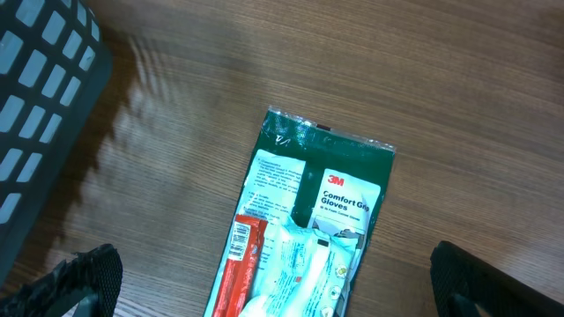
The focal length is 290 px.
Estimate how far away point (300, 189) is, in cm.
29.2
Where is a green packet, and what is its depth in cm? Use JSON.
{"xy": [320, 168], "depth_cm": 29.8}
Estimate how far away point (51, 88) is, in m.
0.229
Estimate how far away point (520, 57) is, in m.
0.332
